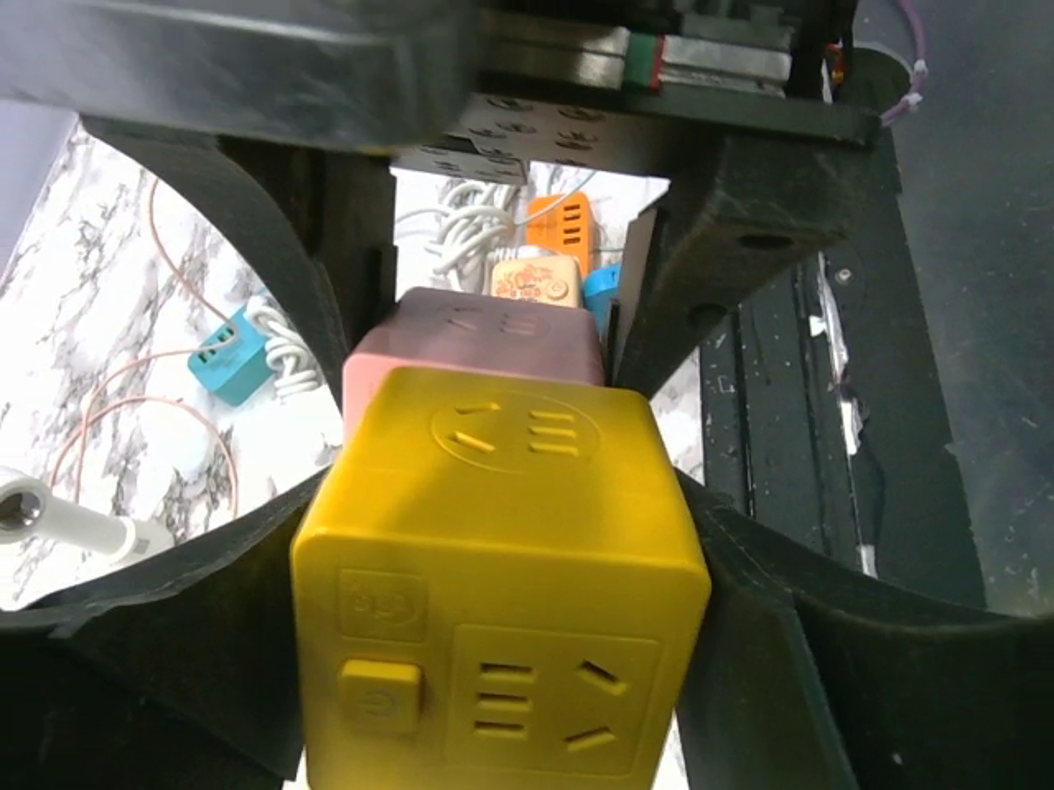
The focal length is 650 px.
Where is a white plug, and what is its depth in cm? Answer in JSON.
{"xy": [30, 511], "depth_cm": 35.8}
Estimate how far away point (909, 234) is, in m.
0.464
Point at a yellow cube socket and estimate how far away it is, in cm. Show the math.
Pixel: (503, 583)
Endpoints: (293, 579), (708, 579)
Size in the image = 708 - 293 = 415 px
Physical size ≈ 5.9 cm
Depth = focal length · physical size / size in the image = 650 · 5.9 / 415 = 9.2 cm
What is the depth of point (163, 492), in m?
0.521
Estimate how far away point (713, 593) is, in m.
0.098
